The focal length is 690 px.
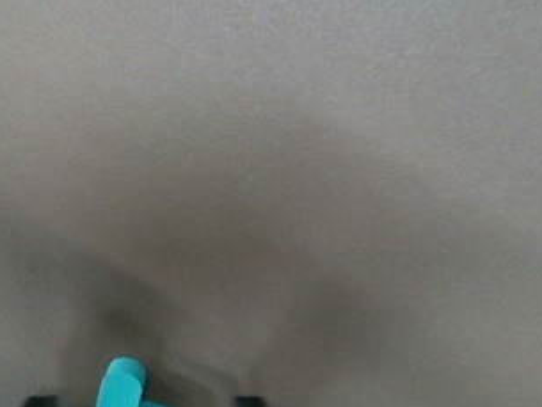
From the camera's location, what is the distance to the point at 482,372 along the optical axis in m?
0.16

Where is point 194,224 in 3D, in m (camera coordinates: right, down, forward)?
(-0.017, 0.005, 0.150)

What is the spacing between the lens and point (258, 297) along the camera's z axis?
6.11 inches

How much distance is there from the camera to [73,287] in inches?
5.96

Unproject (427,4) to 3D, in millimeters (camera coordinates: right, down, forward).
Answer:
(31, -40, 142)

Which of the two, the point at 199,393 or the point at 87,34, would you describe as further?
the point at 199,393

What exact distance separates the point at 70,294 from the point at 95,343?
0.01 m

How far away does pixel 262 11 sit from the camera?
14.0 centimetres

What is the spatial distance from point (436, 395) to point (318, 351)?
2.9cm

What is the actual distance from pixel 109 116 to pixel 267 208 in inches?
1.55

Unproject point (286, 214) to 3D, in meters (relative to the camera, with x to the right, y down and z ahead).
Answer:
(0.003, 0.002, 0.151)

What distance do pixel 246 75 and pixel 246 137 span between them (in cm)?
1.3

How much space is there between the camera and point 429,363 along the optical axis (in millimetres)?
162

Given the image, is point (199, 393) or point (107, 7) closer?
point (107, 7)

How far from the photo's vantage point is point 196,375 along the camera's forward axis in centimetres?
15.9

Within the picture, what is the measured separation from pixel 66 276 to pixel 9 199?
0.02m

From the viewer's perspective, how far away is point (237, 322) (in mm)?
156

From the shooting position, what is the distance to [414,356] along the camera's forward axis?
0.530ft

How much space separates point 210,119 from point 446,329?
0.07m

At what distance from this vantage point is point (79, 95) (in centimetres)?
14.1
